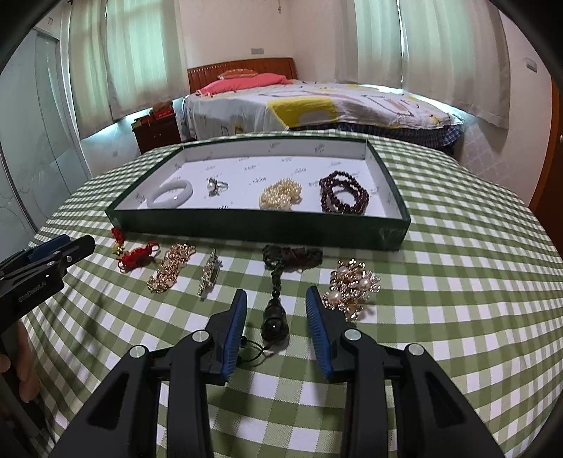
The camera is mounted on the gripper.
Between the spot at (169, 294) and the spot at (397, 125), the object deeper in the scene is the spot at (397, 125).
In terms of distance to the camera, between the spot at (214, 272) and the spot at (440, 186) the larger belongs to the spot at (440, 186).
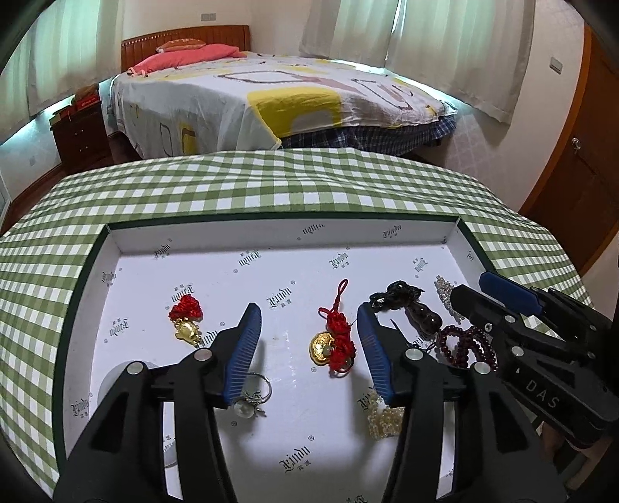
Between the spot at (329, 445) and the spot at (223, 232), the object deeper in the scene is the spot at (223, 232).
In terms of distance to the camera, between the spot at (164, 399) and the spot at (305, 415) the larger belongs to the spot at (305, 415).
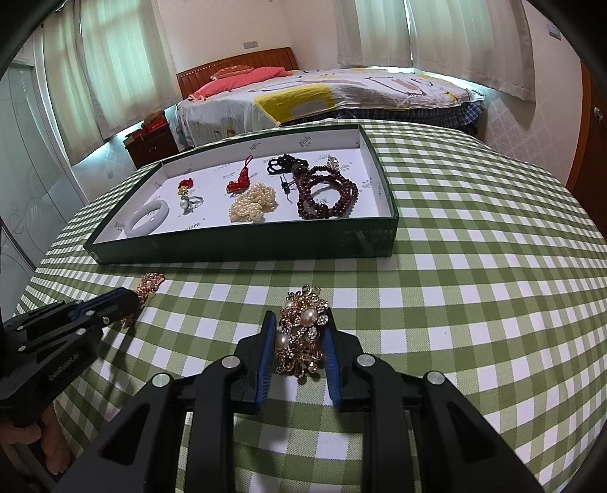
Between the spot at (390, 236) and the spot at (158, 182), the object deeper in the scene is the spot at (158, 182).
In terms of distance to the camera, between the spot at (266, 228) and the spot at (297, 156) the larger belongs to the spot at (297, 156).
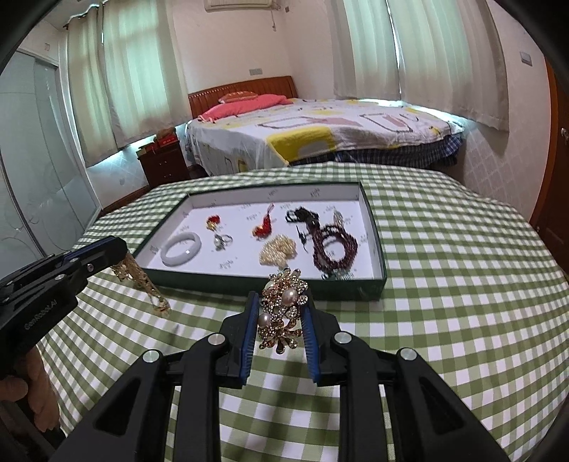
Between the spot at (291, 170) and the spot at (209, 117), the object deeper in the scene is the spot at (209, 117).
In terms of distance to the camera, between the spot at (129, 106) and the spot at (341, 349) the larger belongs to the spot at (129, 106).
